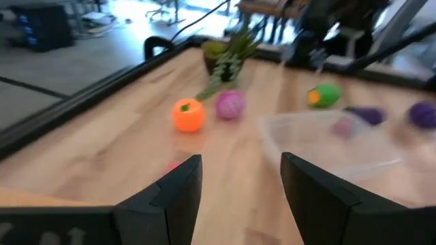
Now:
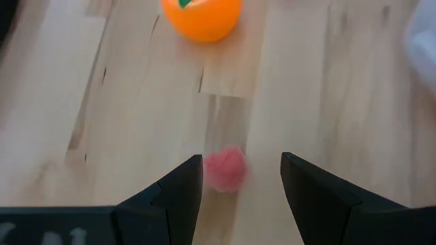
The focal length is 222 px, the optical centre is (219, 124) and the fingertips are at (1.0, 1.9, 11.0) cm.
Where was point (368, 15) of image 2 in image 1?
[253, 141]
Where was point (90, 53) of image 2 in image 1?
[127, 125]
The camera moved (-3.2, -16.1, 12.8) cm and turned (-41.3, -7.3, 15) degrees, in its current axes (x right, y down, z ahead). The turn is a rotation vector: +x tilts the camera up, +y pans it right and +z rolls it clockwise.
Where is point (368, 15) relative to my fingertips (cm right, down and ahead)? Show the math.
Match in image 1: (253, 141)
Lens distortion: small
Corrected for the turn = (253, 141) rotated by (41.3, 7.3, -15) degrees = (275, -62)
Parallax in x = 275 − 368 = -93 px
Pixels from centre = 275 − 219 = 56 px
Depth = (focal length × move right − pixels from centre × move ahead) ÷ parallax = (222 × (-3.2) − 56 × 12.8) ÷ (-93) = (-710.4 − 716.8) ÷ (-93) = -1427.2 ÷ (-93) = 15.3 cm
Right of the camera ≈ 10.4 cm
Down from the camera ≈ -7.7 cm
From the fingertips = (right, down, depth) − fingertips = (10.4, -7.7, 15.3) − (1.0, 1.9, 11.0) = (9.4, -9.6, 4.3) cm
Between the fingers? no
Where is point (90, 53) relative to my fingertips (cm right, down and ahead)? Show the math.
Match in image 1: (127, 125)
Lens distortion: small
Corrected for the turn = (127, 125) rotated by (41.3, 7.3, -15) degrees = (120, -31)
Parallax in y = -31 − 53 = -84 px
Pixels from centre = -31 − 124 = -155 px
Depth = (focal length × move down − pixels from centre × move ahead) ÷ parallax = (222 × (-16.1) − (-155) × 12.8) ÷ (-84) = (-3574.2 − (-1984)) ÷ (-84) = -1590.2 ÷ (-84) = 18.9 cm
Right of the camera ≈ -11.1 cm
Down from the camera ≈ -6.2 cm
From the fingertips = (right, down, depth) − fingertips = (-11.1, -6.2, 18.9) − (1.0, 1.9, 11.0) = (-12.1, -8.1, 7.9) cm
Between the fingers? no
